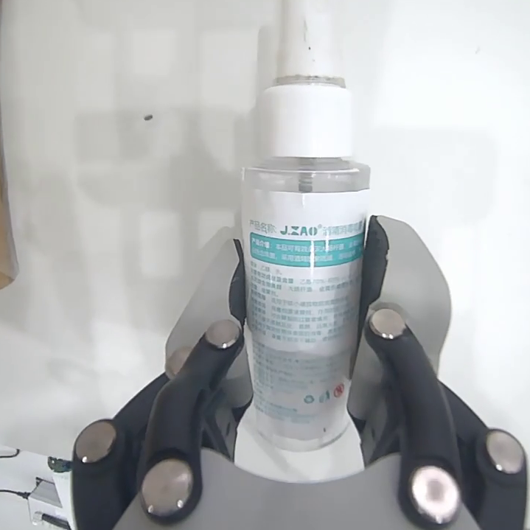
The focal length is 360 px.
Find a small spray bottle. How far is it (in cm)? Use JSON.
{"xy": [304, 214], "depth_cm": 9.2}
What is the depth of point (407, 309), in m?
0.088
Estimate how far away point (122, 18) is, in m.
0.130
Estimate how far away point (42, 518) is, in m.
1.045
